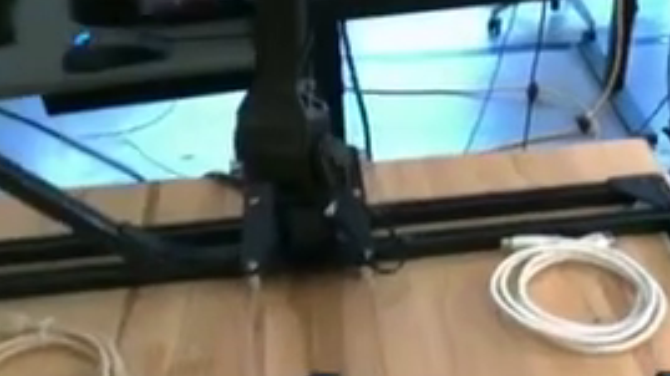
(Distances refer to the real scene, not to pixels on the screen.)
point-to-point distance the spot at (66, 93)–the spot at (544, 83) ... 226.2 centimetres
range to the spot at (534, 297) ... 74.2 centimetres
the spot at (484, 83) distance from lens ... 302.8 centimetres
